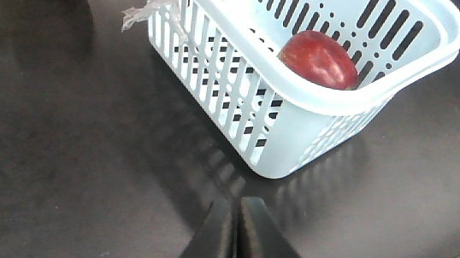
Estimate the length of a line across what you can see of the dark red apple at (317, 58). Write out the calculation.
Physical size ≈ 7.9 cm
Endpoints: (289, 39), (356, 84)
Size in pixels = √((356 − 289)² + (84 − 39)²) = 81 px
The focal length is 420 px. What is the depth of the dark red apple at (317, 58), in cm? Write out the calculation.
Depth = focal length × physical size ÷ size in pixels = 420 × 7.9 ÷ 81 = 41.0 cm
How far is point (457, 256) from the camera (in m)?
0.38
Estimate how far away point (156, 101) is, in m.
0.42
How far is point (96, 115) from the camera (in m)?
0.39
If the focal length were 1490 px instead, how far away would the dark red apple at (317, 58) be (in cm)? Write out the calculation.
Depth = focal length × physical size ÷ size in pixels = 1490 × 7.9 ÷ 81 = 145.3 cm
